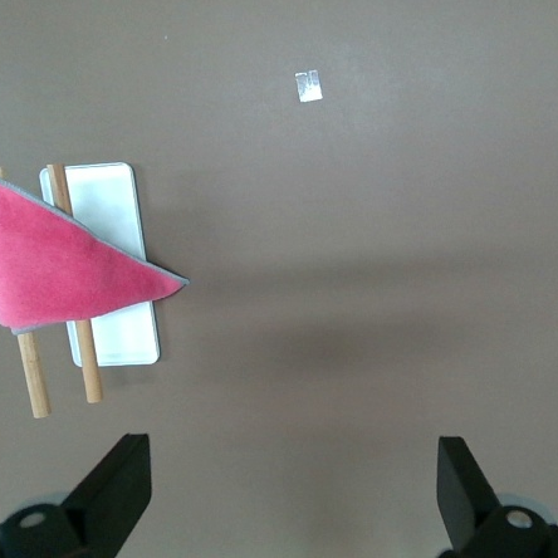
To center on the cloth at pixel <50, 272>, the arm must translate left.
Along the gripper's pointing direction, the cloth at pixel <50, 272> lies ahead of the fingertips by 28.8 centimeters.
In end-effector coordinates, the vertical delta from the gripper's pointing axis to the cloth at pixel <50, 272> is 2.8 centimeters up.
